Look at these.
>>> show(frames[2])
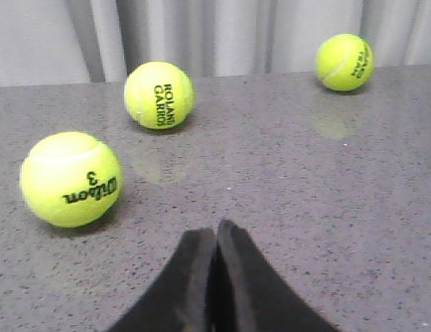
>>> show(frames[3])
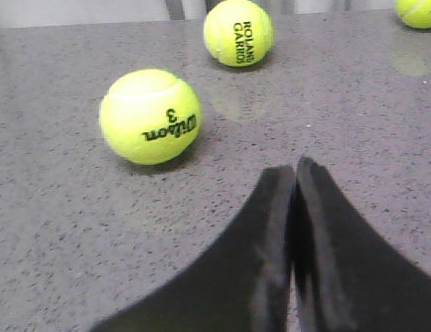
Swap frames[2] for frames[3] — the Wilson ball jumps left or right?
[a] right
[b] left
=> a
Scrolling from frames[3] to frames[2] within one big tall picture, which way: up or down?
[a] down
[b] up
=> b
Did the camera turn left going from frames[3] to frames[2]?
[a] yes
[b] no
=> b
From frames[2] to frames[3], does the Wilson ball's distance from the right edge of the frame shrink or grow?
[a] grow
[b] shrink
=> b
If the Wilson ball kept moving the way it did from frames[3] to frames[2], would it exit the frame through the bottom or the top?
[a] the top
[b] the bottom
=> b
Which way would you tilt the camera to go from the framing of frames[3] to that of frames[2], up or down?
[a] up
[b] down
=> a
